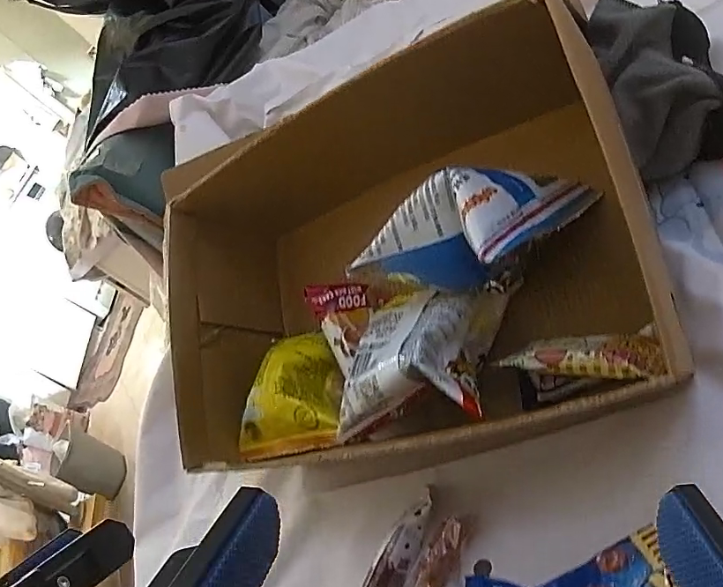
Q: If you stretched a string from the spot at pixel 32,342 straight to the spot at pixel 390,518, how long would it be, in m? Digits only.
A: 2.758
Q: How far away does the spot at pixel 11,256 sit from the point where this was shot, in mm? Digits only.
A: 2497
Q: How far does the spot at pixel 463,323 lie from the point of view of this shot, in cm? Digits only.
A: 27.0
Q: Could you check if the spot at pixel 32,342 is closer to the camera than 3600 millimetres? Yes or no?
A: yes
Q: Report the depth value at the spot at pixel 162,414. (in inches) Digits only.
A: 20.6
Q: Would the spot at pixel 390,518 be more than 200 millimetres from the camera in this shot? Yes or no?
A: yes
